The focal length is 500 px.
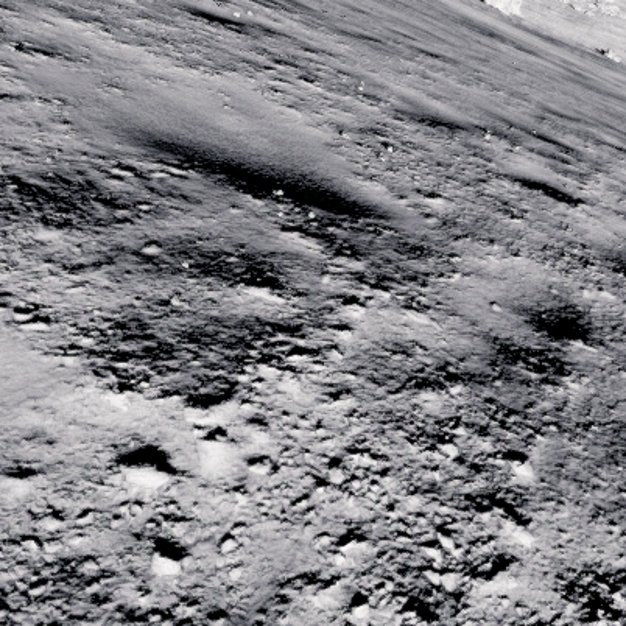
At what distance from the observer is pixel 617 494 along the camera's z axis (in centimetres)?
134

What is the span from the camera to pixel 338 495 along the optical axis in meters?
1.17

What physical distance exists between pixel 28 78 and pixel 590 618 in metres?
2.89

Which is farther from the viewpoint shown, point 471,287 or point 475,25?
point 475,25

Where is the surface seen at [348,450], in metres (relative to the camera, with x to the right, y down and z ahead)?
(0.09, 0.34, 1.26)

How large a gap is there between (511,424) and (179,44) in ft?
11.1

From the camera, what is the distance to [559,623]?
1040 millimetres

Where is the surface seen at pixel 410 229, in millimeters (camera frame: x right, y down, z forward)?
(476, -404, 2335)

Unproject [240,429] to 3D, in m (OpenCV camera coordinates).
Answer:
(-0.16, 0.28, 1.25)

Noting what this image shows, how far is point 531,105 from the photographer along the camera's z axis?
6.78m

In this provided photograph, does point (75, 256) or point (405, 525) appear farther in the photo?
point (75, 256)

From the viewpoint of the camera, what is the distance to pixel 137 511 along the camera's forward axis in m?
1.07

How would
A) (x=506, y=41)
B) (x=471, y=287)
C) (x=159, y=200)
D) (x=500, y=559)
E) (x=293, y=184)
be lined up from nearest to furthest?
1. (x=500, y=559)
2. (x=159, y=200)
3. (x=471, y=287)
4. (x=293, y=184)
5. (x=506, y=41)

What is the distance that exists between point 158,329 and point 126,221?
1.70 ft

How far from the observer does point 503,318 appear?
6.34ft

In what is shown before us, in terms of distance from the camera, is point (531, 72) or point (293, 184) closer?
point (293, 184)

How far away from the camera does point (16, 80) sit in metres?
2.35

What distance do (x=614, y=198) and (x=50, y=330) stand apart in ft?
14.5

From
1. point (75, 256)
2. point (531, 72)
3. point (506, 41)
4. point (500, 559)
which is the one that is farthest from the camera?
point (506, 41)

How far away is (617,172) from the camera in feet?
16.5

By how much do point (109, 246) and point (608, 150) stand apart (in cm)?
656

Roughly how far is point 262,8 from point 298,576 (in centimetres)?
609

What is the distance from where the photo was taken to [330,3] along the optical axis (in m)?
8.05
